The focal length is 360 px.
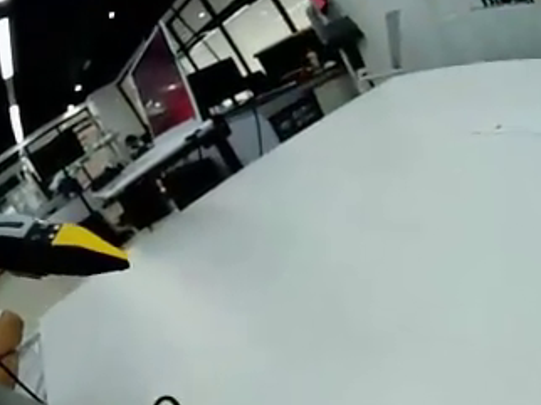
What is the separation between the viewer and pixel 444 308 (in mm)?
197

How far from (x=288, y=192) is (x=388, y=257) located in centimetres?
24.7

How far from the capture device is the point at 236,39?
12.428 feet

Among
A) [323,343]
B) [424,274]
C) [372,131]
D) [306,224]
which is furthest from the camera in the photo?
[372,131]

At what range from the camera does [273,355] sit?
0.219 m

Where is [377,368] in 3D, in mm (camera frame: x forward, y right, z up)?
(177, 64, -88)

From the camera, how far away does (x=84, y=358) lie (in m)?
0.300

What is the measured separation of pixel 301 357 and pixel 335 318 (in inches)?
1.45

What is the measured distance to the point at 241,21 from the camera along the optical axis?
3.608 m

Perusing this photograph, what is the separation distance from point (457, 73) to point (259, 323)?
886 mm

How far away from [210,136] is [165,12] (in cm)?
392.3

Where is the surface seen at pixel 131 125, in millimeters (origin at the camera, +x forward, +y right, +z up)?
(4365, -1757, 1073)

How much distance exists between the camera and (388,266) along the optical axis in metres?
0.259

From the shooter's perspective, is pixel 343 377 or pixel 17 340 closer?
pixel 343 377

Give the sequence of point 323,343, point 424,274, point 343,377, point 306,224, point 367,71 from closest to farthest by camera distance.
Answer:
point 343,377 < point 323,343 < point 424,274 < point 306,224 < point 367,71

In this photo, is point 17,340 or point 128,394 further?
point 17,340

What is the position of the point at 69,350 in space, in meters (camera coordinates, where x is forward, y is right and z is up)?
(0.330, -0.225, -0.165)

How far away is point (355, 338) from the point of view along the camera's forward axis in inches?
8.10

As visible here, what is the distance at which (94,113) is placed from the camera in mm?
4189

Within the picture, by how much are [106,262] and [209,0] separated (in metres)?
4.252

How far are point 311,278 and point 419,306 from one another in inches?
3.96

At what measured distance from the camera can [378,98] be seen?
2.818ft

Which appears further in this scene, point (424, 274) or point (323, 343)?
point (424, 274)
